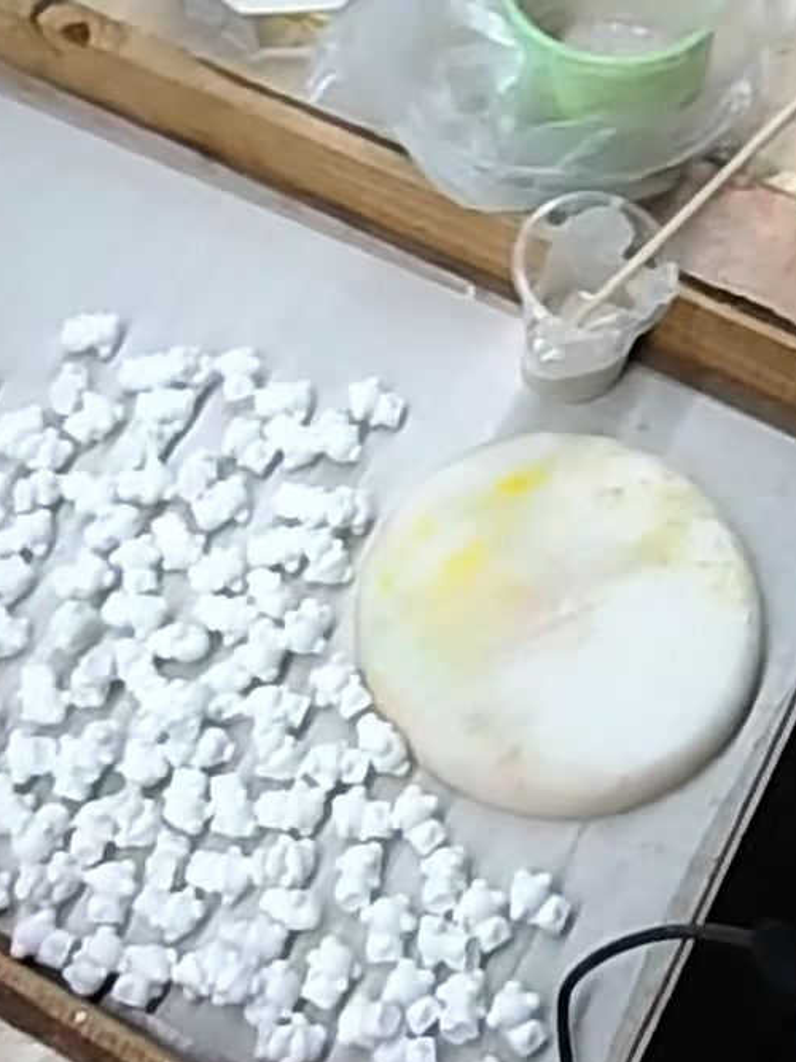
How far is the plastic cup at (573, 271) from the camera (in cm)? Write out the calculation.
Edges: (593, 191), (593, 400)
True size ~ 9.1 cm
Size in pixels = 400 - 191 = 209 px
Focal length ~ 1240 px
Depth = focal length * true size / size in pixels = 1240 * 9.1 / 209 = 54.0 cm
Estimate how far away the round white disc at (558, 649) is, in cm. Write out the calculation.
Edges: (351, 624), (763, 624)
True size ~ 17.2 cm
Size in pixels = 763 - 351 = 412 px
Depth = focal length * true size / size in pixels = 1240 * 17.2 / 412 = 51.8 cm
